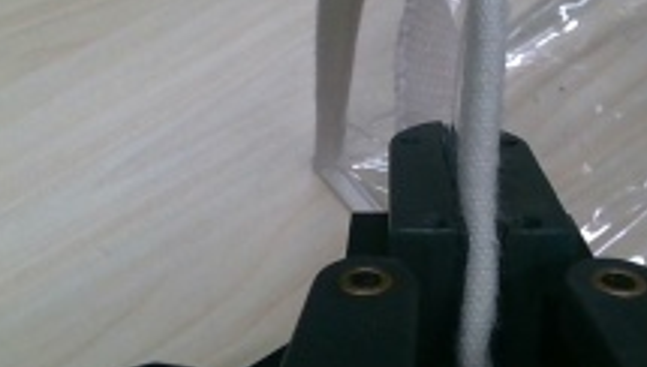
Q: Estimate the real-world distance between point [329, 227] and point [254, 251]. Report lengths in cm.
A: 3.2 cm
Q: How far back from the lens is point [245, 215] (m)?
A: 0.274 m
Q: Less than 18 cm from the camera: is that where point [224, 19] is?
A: no
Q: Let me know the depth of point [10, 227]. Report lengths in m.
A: 0.280 m
